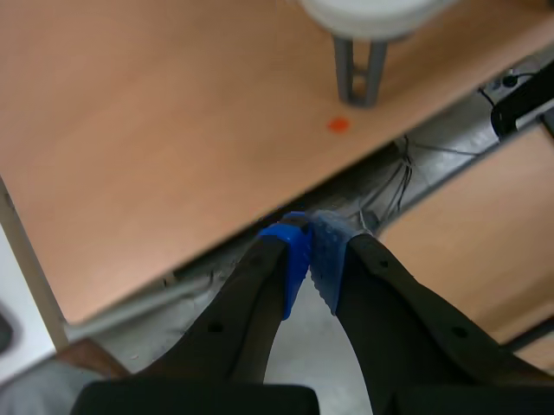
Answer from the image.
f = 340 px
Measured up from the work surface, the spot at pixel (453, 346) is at 0.371 metres.
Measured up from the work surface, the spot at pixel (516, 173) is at 0.025 metres.
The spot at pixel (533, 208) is 0.025 metres above the work surface.
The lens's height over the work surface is 0.439 metres.
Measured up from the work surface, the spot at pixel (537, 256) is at 0.025 metres.
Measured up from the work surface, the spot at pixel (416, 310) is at 0.362 metres.
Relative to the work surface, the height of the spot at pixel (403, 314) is 0.359 metres.
